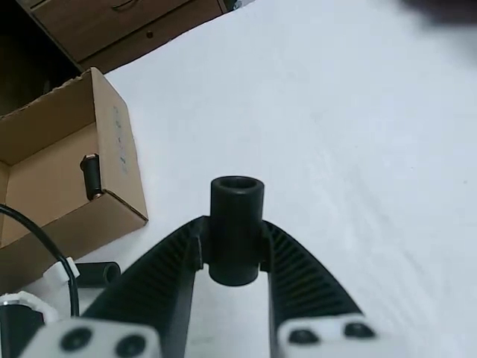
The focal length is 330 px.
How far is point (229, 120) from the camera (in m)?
0.30
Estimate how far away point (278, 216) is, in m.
0.24
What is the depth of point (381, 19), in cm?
30.8
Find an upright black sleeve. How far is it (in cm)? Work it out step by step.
Location: (236, 217)
Edges: (234, 176), (234, 286)
Apparent span = 286 − 176 = 110 px
Actual span ≈ 4.3 cm
Distance = focal length × actual span / apparent span = 330 × 4.3 / 110 = 12.9 cm
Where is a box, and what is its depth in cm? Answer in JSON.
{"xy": [112, 165], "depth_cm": 25.5}
